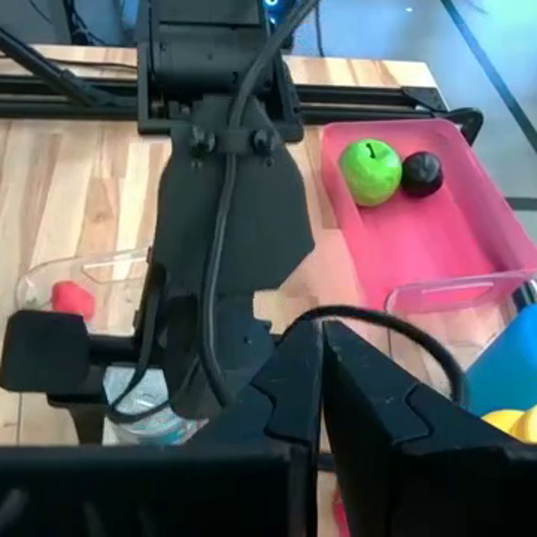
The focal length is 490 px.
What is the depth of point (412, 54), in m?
2.610
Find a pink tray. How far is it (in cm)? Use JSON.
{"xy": [443, 237], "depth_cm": 60.5}
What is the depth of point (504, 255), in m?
0.564
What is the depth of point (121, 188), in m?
0.596
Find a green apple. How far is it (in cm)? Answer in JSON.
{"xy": [370, 164], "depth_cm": 56.8}
